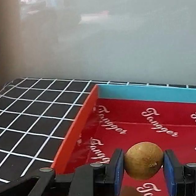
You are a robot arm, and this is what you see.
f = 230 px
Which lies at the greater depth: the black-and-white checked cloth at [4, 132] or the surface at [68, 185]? The black-and-white checked cloth at [4, 132].
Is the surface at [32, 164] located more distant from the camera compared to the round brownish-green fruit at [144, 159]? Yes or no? Yes.
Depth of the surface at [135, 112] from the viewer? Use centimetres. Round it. 31 cm.
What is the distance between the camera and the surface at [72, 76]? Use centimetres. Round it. 54 cm.
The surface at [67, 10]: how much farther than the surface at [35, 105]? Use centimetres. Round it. 8 cm.
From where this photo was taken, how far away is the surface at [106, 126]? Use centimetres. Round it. 32 cm.
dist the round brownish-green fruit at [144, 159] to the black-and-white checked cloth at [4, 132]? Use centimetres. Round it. 26 cm.
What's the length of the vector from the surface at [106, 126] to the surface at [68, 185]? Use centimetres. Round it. 22 cm.
